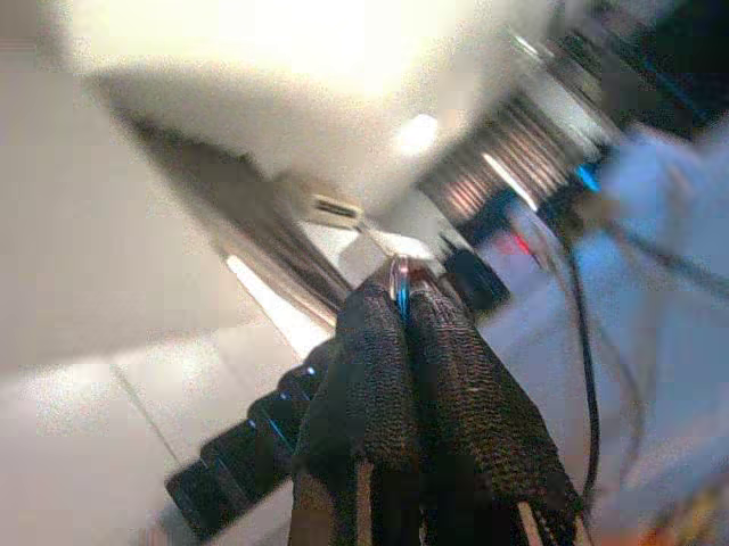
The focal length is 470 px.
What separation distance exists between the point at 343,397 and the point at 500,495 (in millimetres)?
23

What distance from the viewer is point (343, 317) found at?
8.1 cm

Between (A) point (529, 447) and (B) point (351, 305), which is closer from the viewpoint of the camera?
(A) point (529, 447)

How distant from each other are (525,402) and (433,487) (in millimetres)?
18

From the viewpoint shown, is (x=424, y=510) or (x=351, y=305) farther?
(x=351, y=305)

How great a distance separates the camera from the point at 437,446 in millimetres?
61

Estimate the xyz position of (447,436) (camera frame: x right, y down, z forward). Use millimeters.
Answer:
(10, 21, 60)

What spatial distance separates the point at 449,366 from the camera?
0.218 ft

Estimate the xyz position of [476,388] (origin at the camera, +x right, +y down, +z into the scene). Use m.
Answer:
(0.015, 0.016, 0.063)

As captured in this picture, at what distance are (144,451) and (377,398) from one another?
86.5cm

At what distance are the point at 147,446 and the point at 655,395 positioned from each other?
767mm

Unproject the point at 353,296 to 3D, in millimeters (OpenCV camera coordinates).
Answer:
(-3, 4, 86)

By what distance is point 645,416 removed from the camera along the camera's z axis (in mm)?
425

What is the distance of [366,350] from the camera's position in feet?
0.227

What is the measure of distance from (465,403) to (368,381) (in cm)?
1.3

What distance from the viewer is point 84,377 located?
818 mm

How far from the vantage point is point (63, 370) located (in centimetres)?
80.8

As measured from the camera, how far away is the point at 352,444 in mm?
58

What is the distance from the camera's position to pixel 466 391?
63 millimetres

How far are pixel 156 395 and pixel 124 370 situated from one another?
7.6cm

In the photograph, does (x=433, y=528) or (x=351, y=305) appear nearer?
(x=433, y=528)
